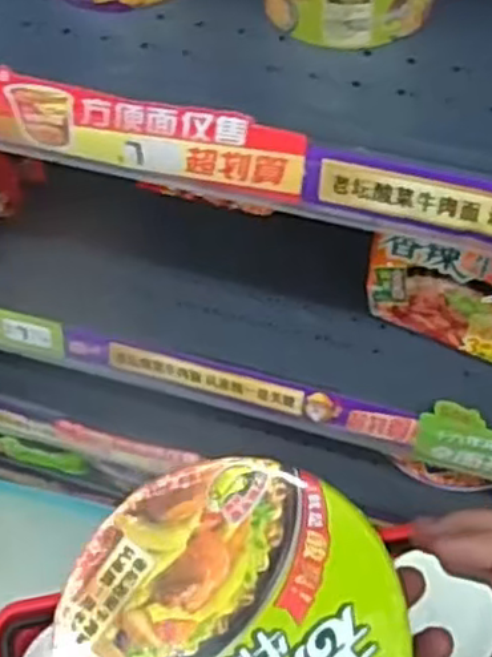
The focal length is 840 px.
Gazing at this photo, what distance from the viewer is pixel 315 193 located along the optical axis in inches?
17.37

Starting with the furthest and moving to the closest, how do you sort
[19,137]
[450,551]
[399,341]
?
[399,341]
[19,137]
[450,551]

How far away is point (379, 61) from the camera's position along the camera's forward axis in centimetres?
46.0

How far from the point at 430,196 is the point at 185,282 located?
1.203ft

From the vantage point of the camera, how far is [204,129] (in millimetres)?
437

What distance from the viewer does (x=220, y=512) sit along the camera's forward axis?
32.9 centimetres

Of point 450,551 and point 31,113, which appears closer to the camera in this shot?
point 450,551

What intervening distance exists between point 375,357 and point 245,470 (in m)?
0.378

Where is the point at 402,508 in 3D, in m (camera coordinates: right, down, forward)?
(0.162, 0.186, 0.873)

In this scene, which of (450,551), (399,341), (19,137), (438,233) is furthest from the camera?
(399,341)

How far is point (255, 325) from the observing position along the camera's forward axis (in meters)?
0.722

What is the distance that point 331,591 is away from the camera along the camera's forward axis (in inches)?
11.90

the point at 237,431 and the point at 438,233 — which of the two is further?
the point at 237,431

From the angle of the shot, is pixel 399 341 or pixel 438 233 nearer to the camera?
pixel 438 233

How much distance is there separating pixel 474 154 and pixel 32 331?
1.442 ft

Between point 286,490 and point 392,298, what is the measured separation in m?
0.377

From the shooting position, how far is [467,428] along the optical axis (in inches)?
24.98

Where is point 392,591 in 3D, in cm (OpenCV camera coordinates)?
(5.1, 9.1, 29.3)

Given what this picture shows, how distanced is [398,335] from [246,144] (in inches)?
11.95

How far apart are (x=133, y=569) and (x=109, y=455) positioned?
24.18 inches

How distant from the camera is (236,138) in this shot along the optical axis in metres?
0.434

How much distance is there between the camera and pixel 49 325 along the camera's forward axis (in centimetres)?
73.0

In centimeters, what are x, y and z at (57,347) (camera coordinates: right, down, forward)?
(-16.2, 1.6, 73.2)
